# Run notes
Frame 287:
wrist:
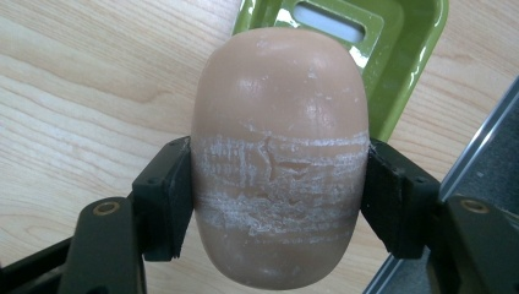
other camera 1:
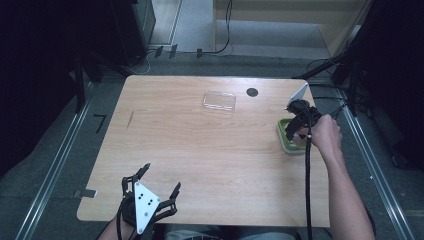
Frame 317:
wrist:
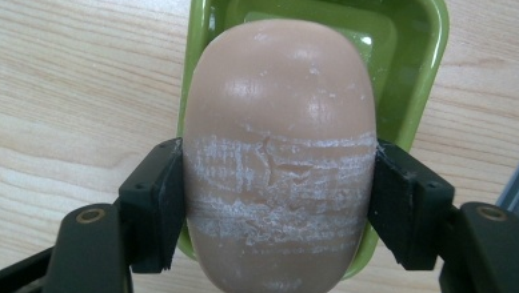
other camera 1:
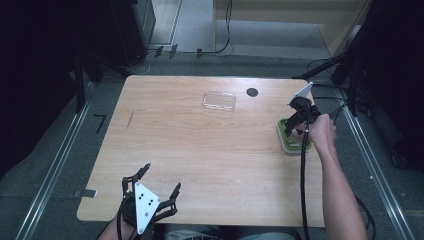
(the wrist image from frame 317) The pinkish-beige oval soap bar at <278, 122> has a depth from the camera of 6.5 centimeters.
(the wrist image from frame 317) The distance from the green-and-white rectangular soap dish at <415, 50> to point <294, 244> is 9.3 centimeters.
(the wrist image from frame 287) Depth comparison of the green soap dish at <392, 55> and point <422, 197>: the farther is the green soap dish at <392, 55>.
